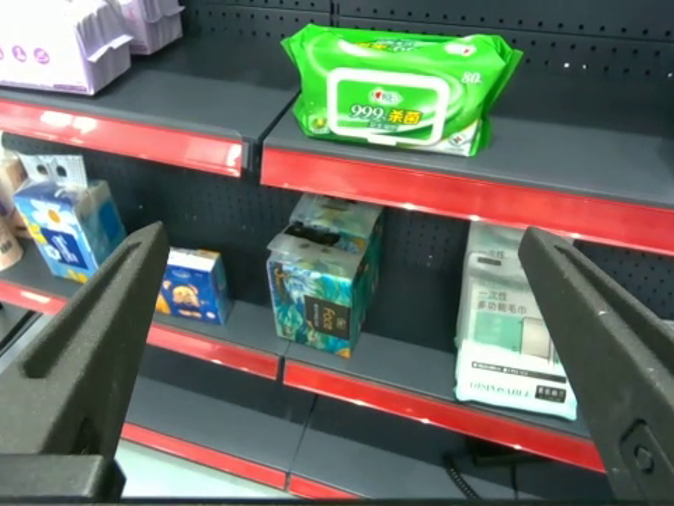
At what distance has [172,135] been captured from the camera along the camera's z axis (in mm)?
508

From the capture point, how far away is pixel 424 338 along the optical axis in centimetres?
79.6

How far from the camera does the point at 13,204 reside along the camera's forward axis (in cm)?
84.7

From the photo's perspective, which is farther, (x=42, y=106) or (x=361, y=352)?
(x=361, y=352)

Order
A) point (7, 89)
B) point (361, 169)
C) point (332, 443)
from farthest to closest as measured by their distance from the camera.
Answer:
point (332, 443)
point (7, 89)
point (361, 169)

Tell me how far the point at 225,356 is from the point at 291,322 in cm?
13.1

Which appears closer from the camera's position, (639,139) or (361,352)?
(639,139)

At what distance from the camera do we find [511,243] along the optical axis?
0.776 meters

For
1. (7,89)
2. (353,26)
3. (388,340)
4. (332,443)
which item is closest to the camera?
(7,89)

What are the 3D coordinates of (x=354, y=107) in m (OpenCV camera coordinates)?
(0.018, -0.141, 0.456)

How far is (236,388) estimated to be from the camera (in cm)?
107.7

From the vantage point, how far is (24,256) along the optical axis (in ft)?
2.889

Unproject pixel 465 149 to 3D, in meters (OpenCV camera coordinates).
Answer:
(0.129, -0.103, 0.474)

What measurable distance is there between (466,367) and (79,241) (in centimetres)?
65.3

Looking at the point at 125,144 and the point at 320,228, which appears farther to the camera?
the point at 320,228

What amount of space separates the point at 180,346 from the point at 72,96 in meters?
0.418

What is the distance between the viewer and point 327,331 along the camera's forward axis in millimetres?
724

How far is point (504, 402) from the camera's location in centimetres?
69.1

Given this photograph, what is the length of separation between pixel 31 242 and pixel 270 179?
67.6cm

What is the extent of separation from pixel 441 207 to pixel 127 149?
0.358m

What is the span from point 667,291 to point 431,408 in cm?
46.8

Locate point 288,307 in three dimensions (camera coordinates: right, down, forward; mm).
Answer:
(-73, 84, 714)

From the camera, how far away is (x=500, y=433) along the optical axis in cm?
69.5
